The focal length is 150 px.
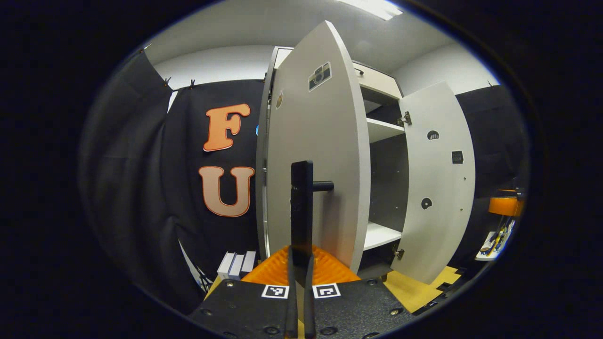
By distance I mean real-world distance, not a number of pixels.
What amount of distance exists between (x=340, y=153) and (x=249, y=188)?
0.735 metres

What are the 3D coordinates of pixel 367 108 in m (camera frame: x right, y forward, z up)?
(0.327, 0.620, 0.345)

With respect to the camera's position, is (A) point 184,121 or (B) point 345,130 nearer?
(B) point 345,130

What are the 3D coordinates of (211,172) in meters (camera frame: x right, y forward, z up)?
(-0.494, 0.735, -0.008)

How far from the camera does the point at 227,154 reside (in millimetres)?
758

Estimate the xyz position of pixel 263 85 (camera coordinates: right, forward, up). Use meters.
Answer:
(-0.244, 0.825, 0.638)

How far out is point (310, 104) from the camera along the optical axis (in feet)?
0.534

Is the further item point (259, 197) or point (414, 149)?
point (414, 149)

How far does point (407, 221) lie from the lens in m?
0.427

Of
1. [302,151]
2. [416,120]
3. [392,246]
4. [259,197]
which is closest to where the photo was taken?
[302,151]

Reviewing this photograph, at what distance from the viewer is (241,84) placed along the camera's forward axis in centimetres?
79.4

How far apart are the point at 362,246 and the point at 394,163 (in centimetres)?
56.3

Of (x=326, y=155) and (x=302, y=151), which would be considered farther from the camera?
(x=302, y=151)

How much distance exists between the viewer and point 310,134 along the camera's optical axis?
161mm

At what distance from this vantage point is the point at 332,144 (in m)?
0.127

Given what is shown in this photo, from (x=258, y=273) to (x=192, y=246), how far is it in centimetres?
103.2

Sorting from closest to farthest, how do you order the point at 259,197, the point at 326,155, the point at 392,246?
1. the point at 326,155
2. the point at 259,197
3. the point at 392,246

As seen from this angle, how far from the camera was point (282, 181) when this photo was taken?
232 millimetres

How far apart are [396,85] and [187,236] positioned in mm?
1475

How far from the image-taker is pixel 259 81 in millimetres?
823

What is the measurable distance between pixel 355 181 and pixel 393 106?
2.011ft

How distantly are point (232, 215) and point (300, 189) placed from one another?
79.2 centimetres

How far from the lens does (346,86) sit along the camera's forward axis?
107 millimetres
